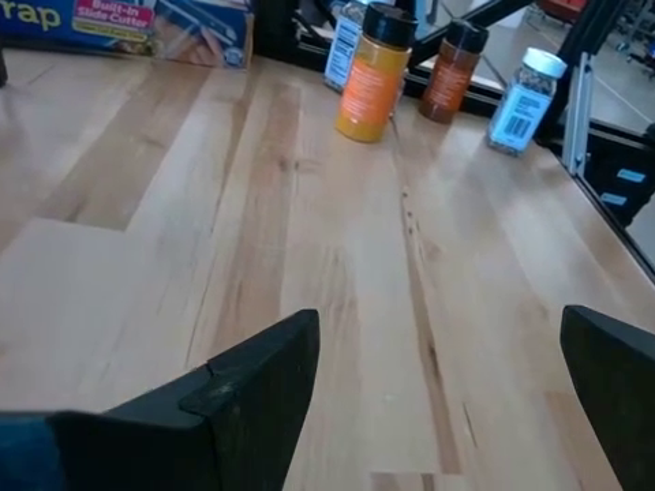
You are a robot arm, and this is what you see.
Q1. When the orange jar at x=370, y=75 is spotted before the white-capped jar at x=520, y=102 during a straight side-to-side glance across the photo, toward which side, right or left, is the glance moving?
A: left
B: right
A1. B: right

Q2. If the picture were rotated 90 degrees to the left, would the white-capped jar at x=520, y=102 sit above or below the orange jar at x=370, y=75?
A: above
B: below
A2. A: above

